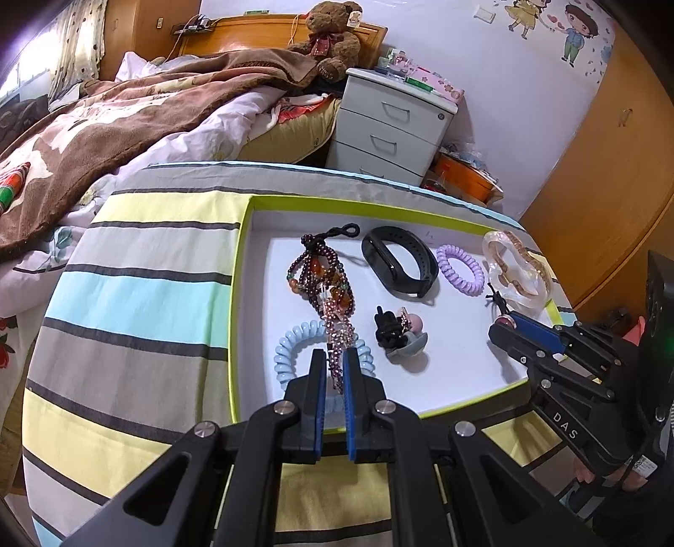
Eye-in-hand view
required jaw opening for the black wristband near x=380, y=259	0.062 m
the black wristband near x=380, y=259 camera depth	0.180 m
